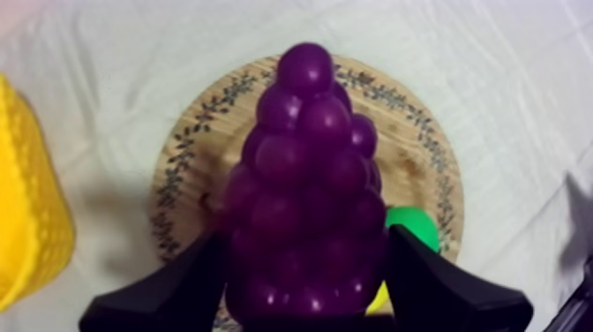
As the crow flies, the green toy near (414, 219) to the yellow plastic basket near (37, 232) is 31.6 centimetres.
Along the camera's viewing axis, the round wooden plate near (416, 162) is 34.8 centimetres out.
